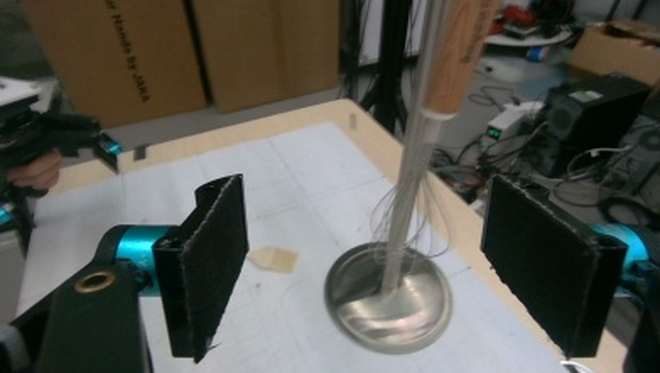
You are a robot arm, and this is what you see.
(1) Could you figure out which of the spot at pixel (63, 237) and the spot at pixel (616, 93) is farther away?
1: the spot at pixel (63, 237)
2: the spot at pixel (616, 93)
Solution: 2
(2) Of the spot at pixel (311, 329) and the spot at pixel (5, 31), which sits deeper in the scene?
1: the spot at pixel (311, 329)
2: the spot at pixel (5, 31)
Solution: 2
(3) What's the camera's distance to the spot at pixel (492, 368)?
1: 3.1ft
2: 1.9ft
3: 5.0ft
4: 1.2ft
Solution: 4
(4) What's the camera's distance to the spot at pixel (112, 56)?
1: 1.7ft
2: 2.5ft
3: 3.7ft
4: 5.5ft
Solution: 4
